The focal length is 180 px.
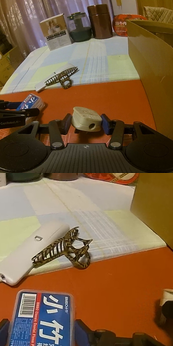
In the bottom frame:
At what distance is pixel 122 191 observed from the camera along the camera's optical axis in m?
0.52

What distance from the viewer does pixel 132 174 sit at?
1.844 ft

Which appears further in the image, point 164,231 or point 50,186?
point 50,186

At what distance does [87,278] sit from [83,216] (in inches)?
6.38

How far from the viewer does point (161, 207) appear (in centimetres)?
33.1

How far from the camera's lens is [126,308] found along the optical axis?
0.21m

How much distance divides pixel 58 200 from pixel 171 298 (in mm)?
312

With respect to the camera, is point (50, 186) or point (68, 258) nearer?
point (68, 258)

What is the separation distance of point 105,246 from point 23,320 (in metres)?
0.19

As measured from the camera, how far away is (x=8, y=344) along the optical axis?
11.3 centimetres

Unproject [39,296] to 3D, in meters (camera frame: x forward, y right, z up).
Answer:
(0.151, -0.042, -0.033)

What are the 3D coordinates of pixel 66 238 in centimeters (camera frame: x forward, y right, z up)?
(24.7, -2.7, 2.9)

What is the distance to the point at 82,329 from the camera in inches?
4.70

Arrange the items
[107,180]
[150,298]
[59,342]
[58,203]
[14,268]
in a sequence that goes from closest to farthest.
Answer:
[59,342] → [14,268] → [150,298] → [58,203] → [107,180]

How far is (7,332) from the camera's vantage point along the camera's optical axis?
11.8 centimetres

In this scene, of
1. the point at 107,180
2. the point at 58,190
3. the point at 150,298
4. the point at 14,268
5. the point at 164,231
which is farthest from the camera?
the point at 107,180

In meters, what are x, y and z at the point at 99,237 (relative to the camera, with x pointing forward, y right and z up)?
(0.306, 0.023, 0.038)

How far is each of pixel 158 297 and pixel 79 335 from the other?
15.5 cm

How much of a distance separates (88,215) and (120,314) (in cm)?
22.3

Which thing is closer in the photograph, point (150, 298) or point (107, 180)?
point (150, 298)

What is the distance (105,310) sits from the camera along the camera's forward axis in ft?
0.66

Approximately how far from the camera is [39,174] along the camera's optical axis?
0.47m

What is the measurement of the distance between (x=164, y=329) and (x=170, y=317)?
4.3 cm
